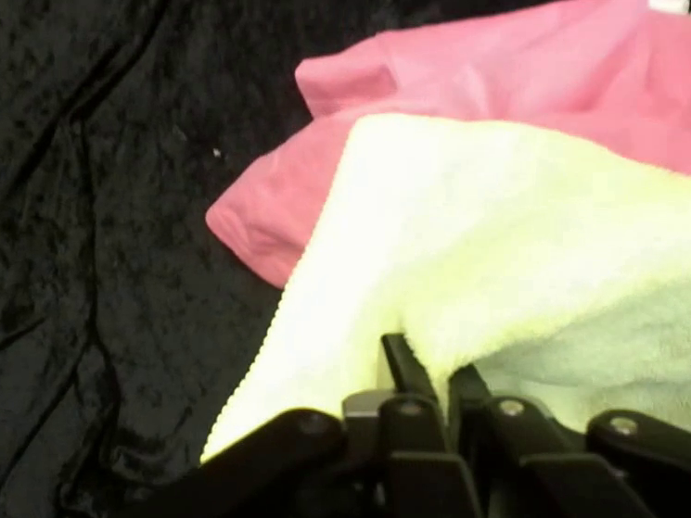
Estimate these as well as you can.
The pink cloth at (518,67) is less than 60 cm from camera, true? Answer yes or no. Yes.
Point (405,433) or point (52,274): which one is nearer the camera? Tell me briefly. Point (405,433), I think.
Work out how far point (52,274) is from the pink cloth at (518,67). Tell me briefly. Roughly 32.8 cm in a straight line.
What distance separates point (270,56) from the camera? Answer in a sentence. It's 44.1 cm away.
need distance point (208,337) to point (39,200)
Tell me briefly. Approximately 15.6 cm.
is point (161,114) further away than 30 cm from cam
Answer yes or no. Yes.
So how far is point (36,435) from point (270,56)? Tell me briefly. Straight line: 30.6 cm.
